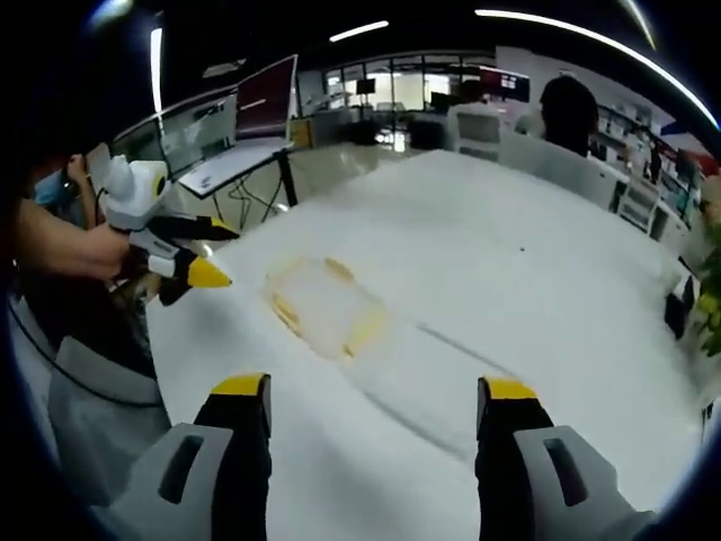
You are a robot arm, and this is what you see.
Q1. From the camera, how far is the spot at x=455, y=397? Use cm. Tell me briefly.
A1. About 20.9 cm.

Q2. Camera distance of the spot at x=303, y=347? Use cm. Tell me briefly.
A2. Close to 26.7 cm.

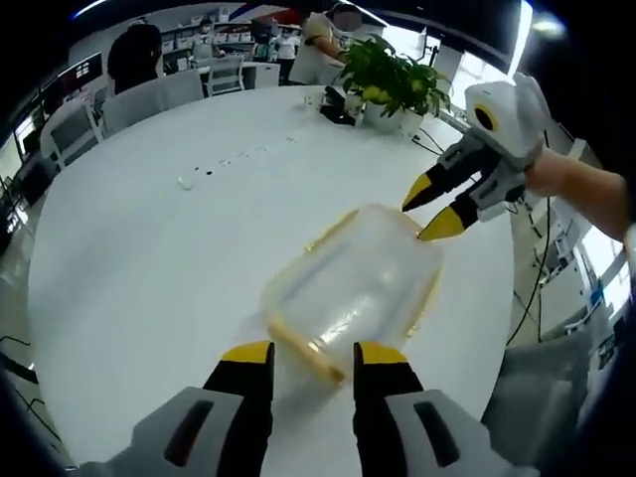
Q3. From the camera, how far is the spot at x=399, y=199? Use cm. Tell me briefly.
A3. About 36.7 cm.

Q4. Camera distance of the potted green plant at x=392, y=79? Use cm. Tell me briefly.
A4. Close to 43.3 cm.

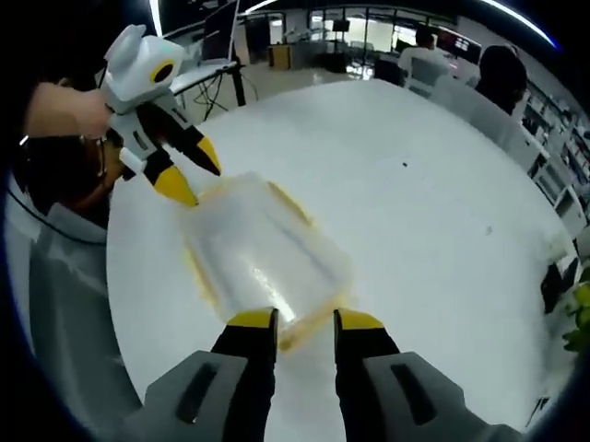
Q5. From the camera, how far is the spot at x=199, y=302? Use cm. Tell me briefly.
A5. About 19.7 cm.

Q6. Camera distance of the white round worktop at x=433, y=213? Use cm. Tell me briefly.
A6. Close to 25.6 cm.

